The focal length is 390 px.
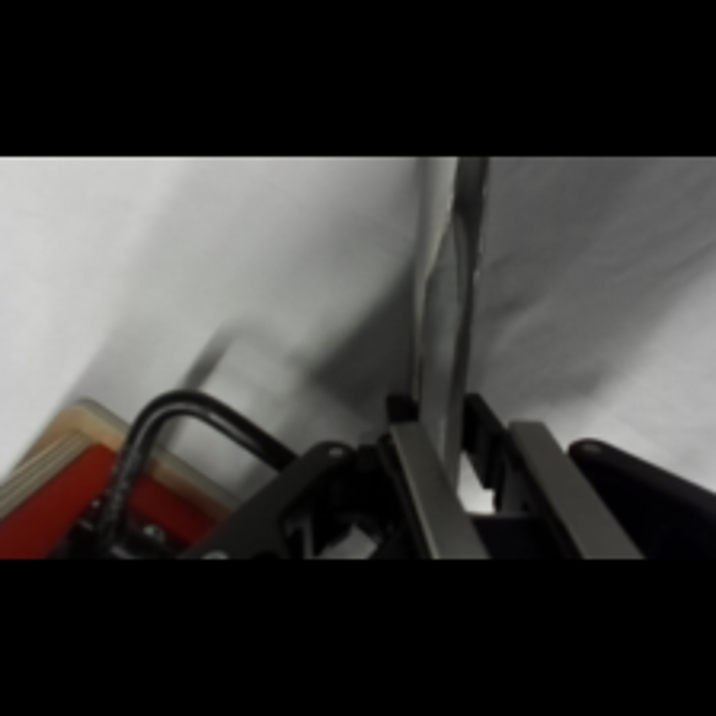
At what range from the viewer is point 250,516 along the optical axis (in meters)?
0.085

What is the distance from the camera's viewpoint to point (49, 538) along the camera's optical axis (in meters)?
0.123

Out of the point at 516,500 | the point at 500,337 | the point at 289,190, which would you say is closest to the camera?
the point at 516,500

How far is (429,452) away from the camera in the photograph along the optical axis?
4.14 inches

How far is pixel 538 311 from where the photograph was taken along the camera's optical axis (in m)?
0.166

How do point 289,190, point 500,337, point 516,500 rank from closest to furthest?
point 516,500 → point 289,190 → point 500,337

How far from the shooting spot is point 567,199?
15.4 centimetres

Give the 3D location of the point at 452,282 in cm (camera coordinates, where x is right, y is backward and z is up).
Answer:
(3.9, -16.1, 3.3)

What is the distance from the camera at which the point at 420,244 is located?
0.155 meters

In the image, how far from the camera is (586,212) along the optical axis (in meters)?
0.155

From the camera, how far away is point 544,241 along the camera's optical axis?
158 millimetres

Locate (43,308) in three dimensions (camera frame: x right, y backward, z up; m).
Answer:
(-0.128, -0.156, 0.022)

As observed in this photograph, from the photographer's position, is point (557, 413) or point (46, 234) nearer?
point (46, 234)

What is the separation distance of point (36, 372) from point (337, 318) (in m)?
0.129

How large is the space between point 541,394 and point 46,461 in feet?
0.675

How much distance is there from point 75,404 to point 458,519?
168mm

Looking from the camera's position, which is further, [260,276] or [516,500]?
[260,276]

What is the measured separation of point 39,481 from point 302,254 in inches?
4.96

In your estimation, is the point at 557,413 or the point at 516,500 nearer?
the point at 516,500

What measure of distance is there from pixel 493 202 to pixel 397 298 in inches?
2.08

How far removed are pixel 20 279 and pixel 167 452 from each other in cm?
9.0

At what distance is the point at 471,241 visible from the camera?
15.0 cm

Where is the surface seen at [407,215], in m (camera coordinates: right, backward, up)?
(0.019, -0.152, 0.058)
